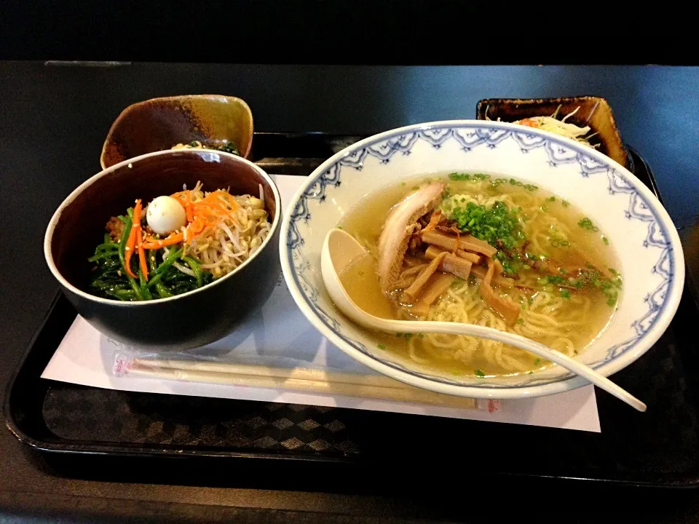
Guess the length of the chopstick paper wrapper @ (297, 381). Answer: 20.5 cm.
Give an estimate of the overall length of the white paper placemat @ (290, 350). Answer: 30.1 cm.
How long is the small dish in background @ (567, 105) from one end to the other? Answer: 11.7 cm.
